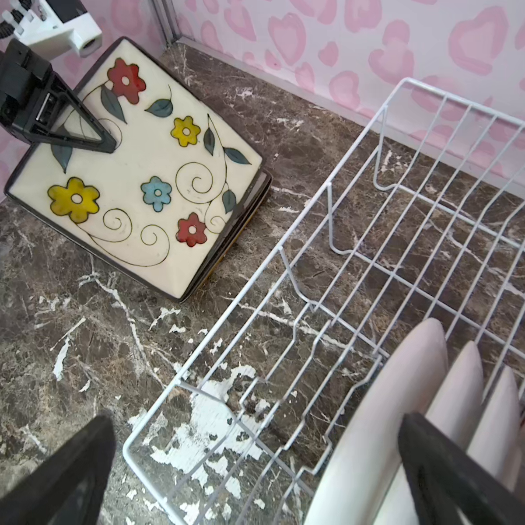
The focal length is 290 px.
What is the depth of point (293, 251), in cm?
39.6
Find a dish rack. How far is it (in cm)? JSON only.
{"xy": [412, 239], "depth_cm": 37.9}
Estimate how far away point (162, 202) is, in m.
0.35
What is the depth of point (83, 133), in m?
0.32
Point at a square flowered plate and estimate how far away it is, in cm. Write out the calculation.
Location: (156, 204)
Edges: (89, 250), (201, 102)
Size in the image = sqrt((201 - 89)**2 + (250 - 102)**2) = 186 px
True size ~ 21.4 cm
Distance from the camera = focal length * true size / size in the image = 290 * 21.4 / 186 = 33.4 cm
